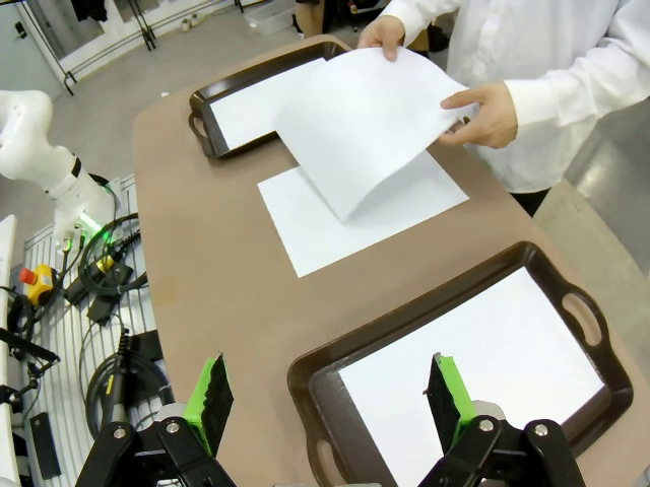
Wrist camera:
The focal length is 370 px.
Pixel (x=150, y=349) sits 646 millimetres from the camera.
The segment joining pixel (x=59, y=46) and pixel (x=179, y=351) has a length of 4316 millimetres.
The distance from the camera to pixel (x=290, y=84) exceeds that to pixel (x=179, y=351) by 288 millimetres.
